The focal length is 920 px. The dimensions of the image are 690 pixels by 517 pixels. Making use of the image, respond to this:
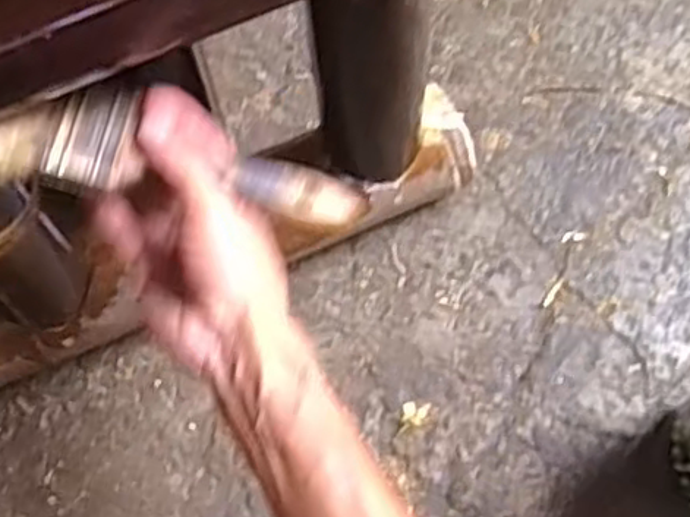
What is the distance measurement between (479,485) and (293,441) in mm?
237

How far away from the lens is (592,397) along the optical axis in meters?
0.617

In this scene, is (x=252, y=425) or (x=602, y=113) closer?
(x=252, y=425)

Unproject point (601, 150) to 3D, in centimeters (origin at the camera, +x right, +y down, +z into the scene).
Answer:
(19.1, -8.1, 68.8)

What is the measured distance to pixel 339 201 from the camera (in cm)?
48.6

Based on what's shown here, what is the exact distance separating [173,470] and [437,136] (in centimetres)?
28.5

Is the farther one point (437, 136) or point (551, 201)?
point (551, 201)

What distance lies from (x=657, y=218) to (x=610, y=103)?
101 millimetres

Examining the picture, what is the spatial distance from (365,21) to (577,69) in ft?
0.965

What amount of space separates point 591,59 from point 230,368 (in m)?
0.433

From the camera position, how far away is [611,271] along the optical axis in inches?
25.57

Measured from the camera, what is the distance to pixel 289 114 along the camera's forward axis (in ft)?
2.356

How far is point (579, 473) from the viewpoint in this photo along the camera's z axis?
1.960 feet

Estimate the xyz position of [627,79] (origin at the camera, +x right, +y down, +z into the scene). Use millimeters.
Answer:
(218, -138, 712)

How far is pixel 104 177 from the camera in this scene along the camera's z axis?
1.461ft

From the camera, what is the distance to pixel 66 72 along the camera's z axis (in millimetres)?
431

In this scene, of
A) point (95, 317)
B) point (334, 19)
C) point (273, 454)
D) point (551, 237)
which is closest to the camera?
point (273, 454)

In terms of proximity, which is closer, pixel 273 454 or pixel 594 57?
pixel 273 454

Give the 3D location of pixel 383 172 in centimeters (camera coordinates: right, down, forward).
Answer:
(2.5, -5.7, 60.6)

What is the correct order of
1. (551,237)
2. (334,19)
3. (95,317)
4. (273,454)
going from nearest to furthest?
(273,454)
(334,19)
(95,317)
(551,237)

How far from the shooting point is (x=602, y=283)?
0.647 metres

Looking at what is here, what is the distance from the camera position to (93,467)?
2.044 ft

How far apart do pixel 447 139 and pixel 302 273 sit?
0.143 meters
